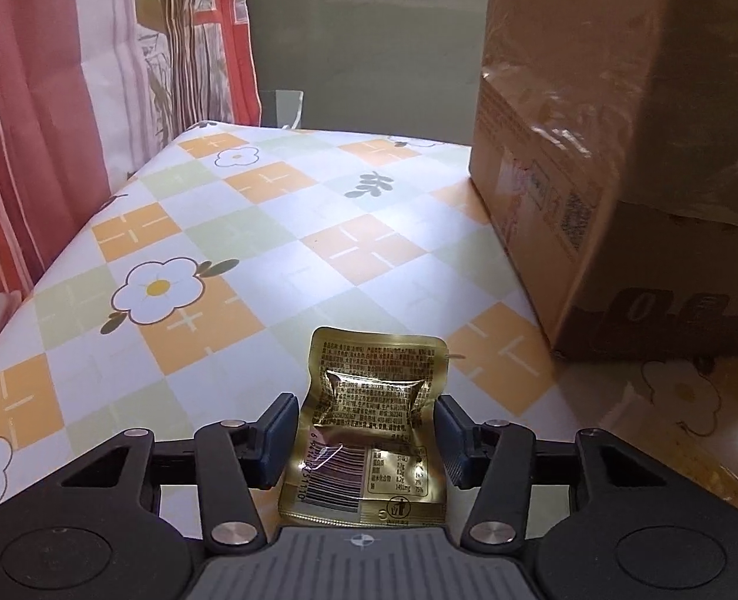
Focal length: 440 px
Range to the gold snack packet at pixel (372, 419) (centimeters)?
15.4 centimeters.
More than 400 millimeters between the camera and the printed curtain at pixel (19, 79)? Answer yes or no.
No.
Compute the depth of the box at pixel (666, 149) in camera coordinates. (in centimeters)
12.3 centimeters.
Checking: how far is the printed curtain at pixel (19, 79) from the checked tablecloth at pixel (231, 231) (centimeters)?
20.3 centimeters.
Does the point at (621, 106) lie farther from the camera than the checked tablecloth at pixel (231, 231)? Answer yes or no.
No.
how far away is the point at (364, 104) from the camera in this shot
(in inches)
51.5 inches.
